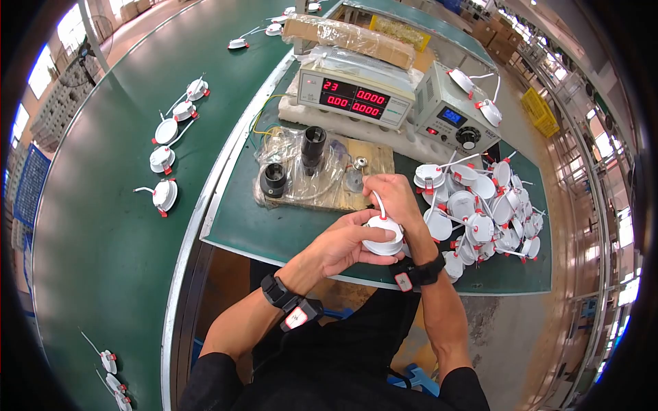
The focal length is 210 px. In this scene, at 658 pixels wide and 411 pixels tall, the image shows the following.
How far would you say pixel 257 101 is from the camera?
0.47 meters

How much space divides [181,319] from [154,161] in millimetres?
371

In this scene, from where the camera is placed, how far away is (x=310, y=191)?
38.4 centimetres

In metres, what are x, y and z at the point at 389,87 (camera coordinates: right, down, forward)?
(0.111, -0.205, 0.323)

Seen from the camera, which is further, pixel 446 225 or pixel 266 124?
pixel 266 124

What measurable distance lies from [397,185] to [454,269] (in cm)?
22.4

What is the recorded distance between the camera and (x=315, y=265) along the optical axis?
0.28 m

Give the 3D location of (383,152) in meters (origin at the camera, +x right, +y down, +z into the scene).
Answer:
(0.126, -0.111, 0.448)

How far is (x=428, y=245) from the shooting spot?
303 mm

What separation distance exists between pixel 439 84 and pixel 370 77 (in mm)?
171

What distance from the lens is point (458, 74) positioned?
1.103 feet

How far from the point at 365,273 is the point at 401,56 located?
453 millimetres

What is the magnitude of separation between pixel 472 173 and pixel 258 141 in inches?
19.40

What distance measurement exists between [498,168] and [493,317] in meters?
1.67

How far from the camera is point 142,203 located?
1.207 ft

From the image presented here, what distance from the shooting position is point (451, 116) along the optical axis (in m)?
0.37

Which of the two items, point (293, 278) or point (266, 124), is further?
point (266, 124)

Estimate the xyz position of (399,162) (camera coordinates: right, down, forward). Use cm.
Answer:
(16.4, -9.1, 45.8)

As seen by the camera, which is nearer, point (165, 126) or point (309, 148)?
point (309, 148)

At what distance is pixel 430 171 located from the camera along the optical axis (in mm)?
410

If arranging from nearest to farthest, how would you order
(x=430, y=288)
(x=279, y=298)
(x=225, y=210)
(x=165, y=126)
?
(x=279, y=298), (x=430, y=288), (x=225, y=210), (x=165, y=126)

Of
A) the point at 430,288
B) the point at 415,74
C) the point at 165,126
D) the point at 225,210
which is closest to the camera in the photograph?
the point at 430,288

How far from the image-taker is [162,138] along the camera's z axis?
0.41 metres
